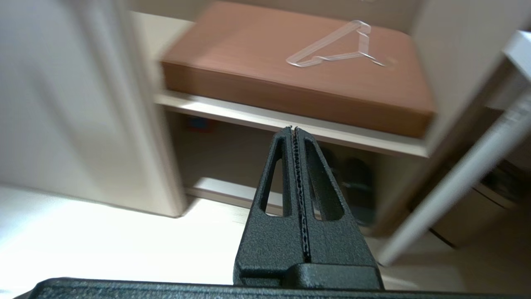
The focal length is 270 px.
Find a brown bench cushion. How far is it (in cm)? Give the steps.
Location: (224, 62)
Edges: (178, 39), (428, 88)
Size in pixels = sqrt((428 - 178)^2 + (88 - 39)^2) = 255 px
Real size ≈ 68.2 cm
Distance from the camera = focal length * real size / size in pixels = 270 * 68.2 / 255 = 72.2 cm
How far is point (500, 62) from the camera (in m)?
0.456
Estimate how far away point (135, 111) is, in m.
0.612
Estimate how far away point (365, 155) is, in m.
1.069
